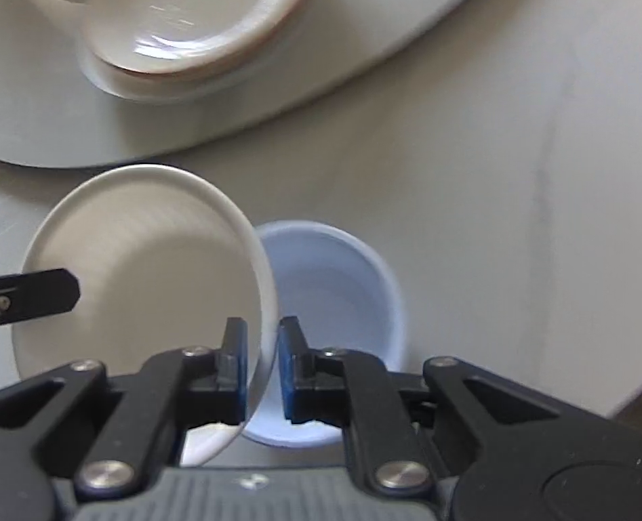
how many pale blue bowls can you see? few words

just one

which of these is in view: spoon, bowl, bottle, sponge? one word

Bowl

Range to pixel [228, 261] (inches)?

Roughly 6.1 inches.

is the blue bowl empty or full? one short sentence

The blue bowl looks empty.

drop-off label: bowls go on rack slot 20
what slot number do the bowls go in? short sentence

The bowls go in slot 20.

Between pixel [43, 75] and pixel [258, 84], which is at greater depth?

Pixel [43, 75].

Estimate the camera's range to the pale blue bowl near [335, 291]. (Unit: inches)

Roughly 11.6 inches.

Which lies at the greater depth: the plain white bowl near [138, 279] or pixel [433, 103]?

Pixel [433, 103].

